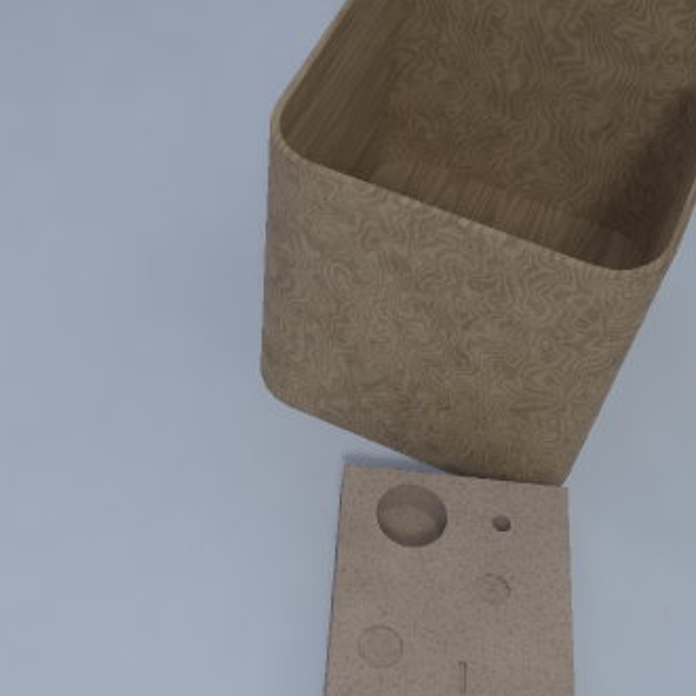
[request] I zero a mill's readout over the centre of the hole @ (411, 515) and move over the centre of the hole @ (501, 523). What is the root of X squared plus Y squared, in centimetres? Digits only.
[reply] 5.1
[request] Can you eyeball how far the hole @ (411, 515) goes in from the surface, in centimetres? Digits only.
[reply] 2.8
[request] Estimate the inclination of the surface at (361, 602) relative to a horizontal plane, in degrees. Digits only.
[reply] 0
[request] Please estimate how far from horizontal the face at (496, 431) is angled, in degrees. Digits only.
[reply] 90
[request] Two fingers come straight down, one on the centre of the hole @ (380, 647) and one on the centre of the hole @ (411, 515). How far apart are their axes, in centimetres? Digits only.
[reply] 8.1
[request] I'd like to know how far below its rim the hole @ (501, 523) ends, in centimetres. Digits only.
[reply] 1.1
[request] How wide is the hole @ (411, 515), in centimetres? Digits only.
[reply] 4.0
